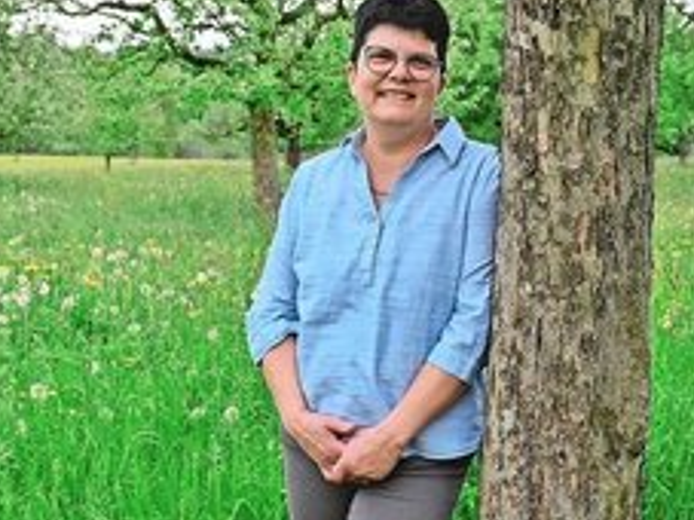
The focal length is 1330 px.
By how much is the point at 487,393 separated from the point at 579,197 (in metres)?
0.58

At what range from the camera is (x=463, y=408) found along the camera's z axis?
3.45 metres

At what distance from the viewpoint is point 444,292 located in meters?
3.45

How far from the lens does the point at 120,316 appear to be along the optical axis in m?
9.03

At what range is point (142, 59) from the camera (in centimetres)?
1932

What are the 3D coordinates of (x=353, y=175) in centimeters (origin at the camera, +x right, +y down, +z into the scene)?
(2, -22, 358)

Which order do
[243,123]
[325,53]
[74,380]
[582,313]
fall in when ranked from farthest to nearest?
[243,123] > [325,53] > [74,380] > [582,313]

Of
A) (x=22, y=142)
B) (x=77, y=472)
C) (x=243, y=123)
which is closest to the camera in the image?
(x=77, y=472)

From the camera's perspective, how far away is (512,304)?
3234 mm

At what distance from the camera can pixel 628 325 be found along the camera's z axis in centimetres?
319

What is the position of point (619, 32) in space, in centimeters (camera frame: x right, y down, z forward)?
(63, -52, 306)

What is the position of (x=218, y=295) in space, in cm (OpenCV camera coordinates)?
(-94, 26, 988)

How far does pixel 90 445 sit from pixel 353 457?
124 inches

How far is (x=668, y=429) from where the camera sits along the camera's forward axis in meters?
6.48

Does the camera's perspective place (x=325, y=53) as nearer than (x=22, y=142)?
Yes

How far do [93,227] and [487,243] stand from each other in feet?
42.8

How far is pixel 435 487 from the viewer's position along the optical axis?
11.4ft

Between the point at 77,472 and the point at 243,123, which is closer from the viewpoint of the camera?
the point at 77,472

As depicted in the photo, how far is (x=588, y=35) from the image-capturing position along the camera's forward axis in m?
3.05

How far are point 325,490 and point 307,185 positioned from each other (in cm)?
83

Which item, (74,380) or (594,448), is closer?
(594,448)

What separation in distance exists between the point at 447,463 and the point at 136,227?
13314mm

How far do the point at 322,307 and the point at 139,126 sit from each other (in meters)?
53.0
